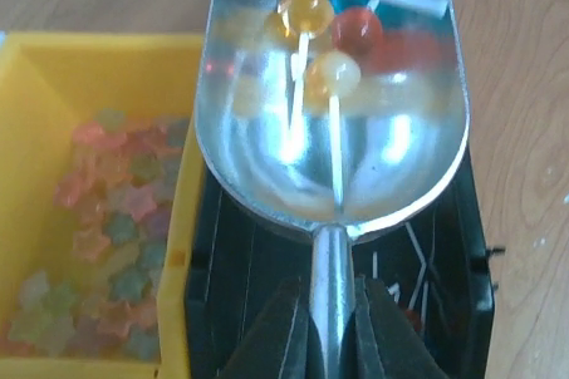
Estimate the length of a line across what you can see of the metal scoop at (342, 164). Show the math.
Physical size ~ 4.9 cm
Opposite edges: (207, 164), (459, 164)
Size in the image = 459 - 207 = 252 px
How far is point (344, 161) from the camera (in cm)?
10.8
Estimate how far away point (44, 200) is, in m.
0.29
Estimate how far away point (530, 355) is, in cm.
24.6
